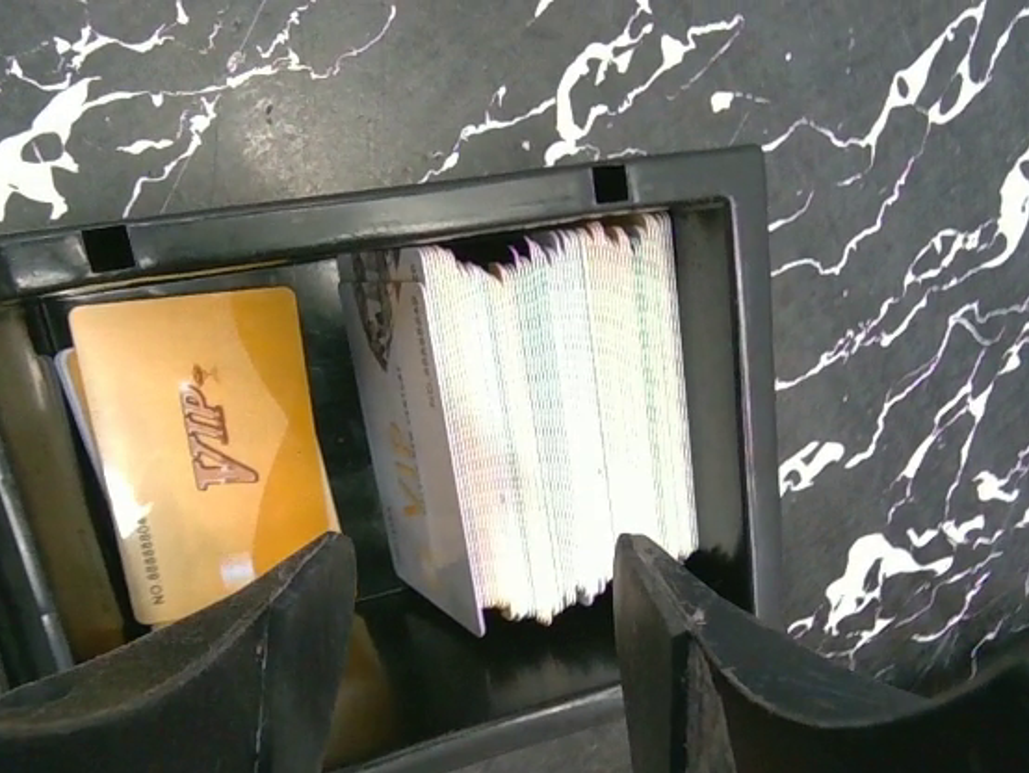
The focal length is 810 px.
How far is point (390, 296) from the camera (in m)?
0.185
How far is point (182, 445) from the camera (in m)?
0.208
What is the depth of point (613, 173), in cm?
15.2
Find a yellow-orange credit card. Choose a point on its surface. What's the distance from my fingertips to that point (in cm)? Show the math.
Where the fingertips would meet: at (478, 550), depth ≈ 14.9 cm
Yellow-orange credit card: at (188, 370), depth ≈ 20.4 cm
Ahead = object depth - fingertip depth = 20.4 - 14.9 = 5.5 cm
Right of the fingertips ≈ -7.7 cm
Down from the fingertips ≈ -3.9 cm
Straight-line distance = √(ahead² + right² + down²) = √(5.5² + (-7.7)² + (-3.9)²) = 10.2 cm
